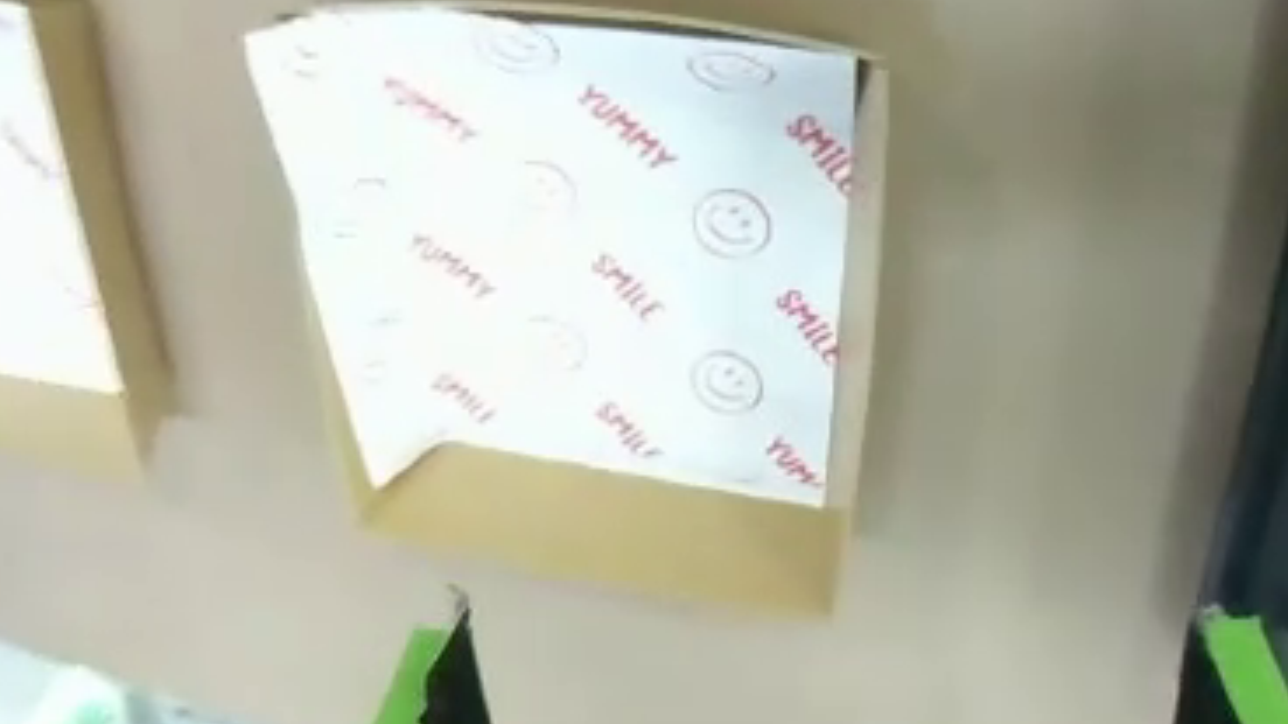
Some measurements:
viewer distance to the empty box seen at 607,278 (mm)	297
width across the empty box seen at 607,278 (mm)	132
